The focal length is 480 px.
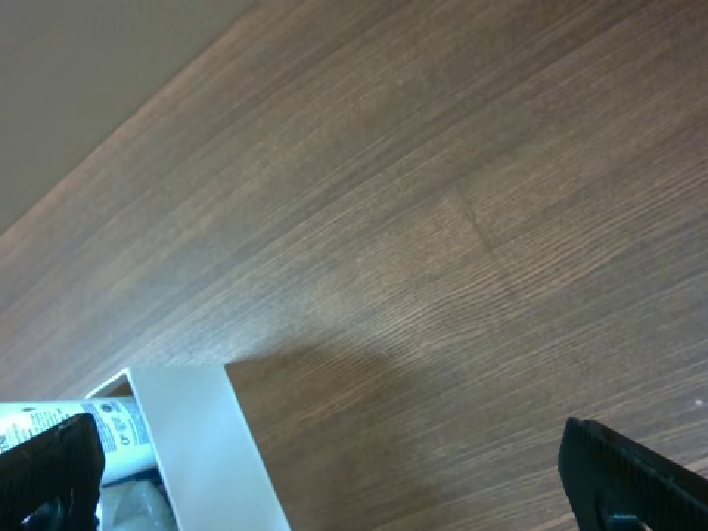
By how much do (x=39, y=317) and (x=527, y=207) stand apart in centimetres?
51.4

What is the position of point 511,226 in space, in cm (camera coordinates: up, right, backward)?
(2.7, 11.0, -33.8)

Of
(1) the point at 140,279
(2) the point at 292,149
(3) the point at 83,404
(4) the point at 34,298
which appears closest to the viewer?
(3) the point at 83,404

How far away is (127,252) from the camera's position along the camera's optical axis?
0.48m

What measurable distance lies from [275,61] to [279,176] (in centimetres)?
11.7

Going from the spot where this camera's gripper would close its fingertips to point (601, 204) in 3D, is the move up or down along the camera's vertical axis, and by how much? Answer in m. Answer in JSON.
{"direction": "up", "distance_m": 0.075}

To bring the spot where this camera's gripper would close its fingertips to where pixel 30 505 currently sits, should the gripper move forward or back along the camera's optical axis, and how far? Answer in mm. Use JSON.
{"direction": "back", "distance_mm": 24}

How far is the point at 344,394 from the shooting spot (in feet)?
1.19

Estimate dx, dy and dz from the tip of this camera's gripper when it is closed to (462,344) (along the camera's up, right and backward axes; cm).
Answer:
(-2.1, 7.8, -24.1)

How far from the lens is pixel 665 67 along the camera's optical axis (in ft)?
1.04

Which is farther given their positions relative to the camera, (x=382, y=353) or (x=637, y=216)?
(x=382, y=353)

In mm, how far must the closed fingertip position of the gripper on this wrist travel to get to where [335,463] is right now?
285

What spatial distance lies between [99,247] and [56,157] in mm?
119

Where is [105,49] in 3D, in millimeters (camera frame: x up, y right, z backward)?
(203, -234, -441)

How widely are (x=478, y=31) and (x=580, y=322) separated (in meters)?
0.23

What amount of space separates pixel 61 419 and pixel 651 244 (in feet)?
1.23

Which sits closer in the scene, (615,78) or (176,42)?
(615,78)

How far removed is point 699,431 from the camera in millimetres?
276

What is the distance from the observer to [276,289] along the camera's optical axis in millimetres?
404

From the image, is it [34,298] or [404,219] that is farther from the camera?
[34,298]

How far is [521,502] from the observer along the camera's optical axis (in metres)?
0.30

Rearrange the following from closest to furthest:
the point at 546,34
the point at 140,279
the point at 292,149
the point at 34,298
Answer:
the point at 546,34 → the point at 292,149 → the point at 140,279 → the point at 34,298

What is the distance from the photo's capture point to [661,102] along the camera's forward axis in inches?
12.36

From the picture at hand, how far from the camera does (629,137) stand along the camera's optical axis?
0.32 m

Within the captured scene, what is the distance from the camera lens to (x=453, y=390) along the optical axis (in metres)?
0.33

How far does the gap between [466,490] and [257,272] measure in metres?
0.23

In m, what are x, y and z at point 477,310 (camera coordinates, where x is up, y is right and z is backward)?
(-0.031, 0.086, -0.337)
